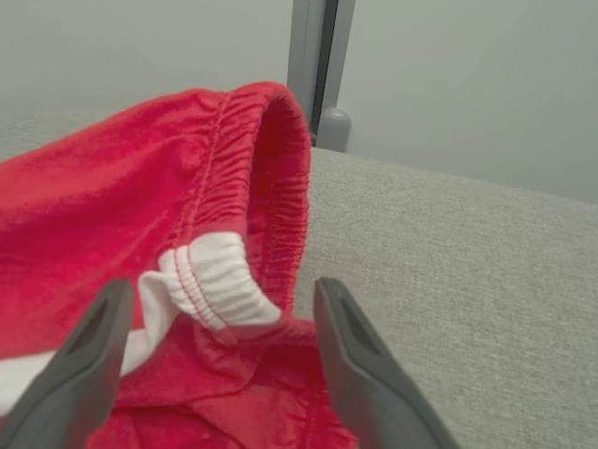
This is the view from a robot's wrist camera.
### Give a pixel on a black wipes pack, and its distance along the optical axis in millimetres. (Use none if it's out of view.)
none

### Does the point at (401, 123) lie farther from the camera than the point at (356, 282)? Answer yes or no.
Yes

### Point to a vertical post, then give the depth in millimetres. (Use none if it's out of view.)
(328, 5), 541 millimeters

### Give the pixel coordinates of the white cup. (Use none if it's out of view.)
none

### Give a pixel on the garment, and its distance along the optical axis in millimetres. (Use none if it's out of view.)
(220, 287), 99 millimeters

